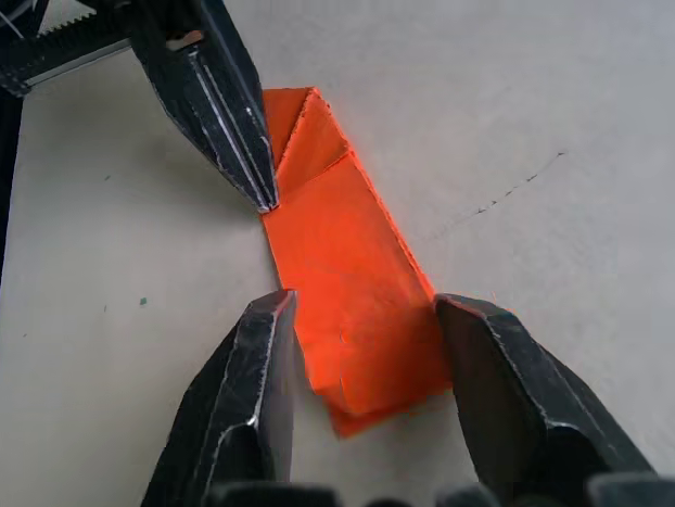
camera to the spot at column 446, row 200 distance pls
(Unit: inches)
4.9 inches
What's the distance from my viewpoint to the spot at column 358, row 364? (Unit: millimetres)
104 millimetres
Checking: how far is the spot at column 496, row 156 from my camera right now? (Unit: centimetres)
12.6 centimetres
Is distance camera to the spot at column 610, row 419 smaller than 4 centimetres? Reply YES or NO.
NO
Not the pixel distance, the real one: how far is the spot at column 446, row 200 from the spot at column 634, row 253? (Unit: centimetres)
4.8 centimetres
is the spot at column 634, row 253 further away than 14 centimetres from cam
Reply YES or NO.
NO
